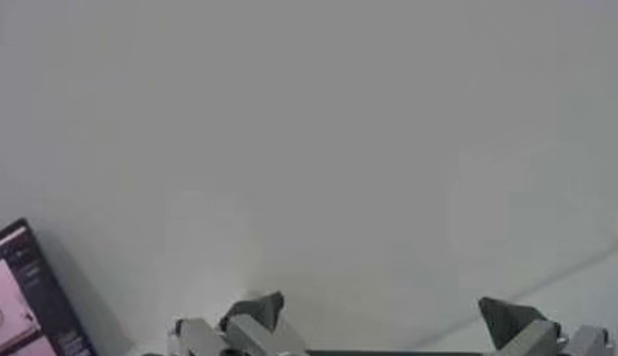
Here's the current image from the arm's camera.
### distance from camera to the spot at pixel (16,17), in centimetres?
74.8 centimetres

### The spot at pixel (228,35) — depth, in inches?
27.2 inches

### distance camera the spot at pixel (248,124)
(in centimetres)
71.0 centimetres

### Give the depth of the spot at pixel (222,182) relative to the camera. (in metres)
0.735 metres

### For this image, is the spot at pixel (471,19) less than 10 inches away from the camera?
no

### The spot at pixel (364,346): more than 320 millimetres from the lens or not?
yes

